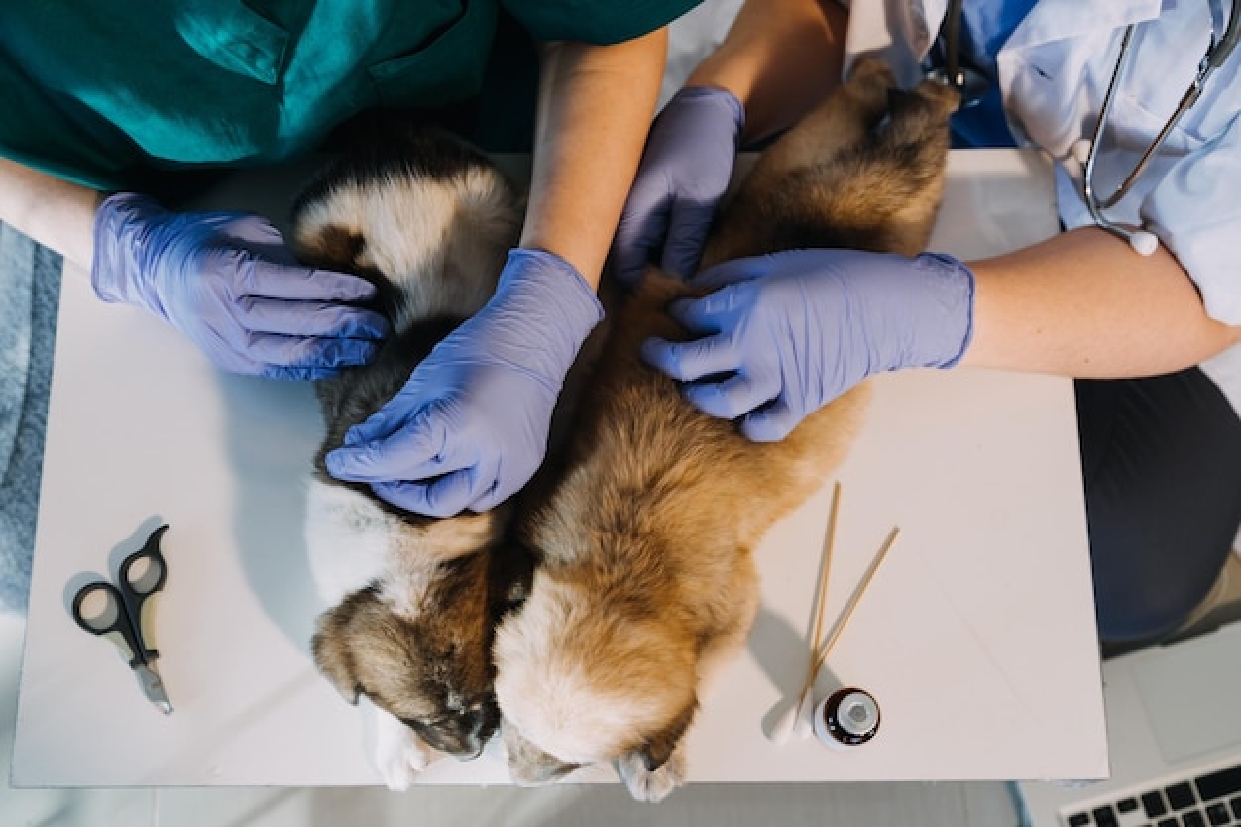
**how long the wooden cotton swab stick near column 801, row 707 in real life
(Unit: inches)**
5.7 inches.

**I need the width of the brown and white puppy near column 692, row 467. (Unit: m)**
0.126 meters.

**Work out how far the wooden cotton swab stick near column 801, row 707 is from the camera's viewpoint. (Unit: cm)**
70.2 centimeters.

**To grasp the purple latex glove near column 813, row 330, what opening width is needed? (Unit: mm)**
88 millimeters.

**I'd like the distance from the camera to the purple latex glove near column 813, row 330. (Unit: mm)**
713 millimeters.

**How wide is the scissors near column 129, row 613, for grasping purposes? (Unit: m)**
0.052 meters.

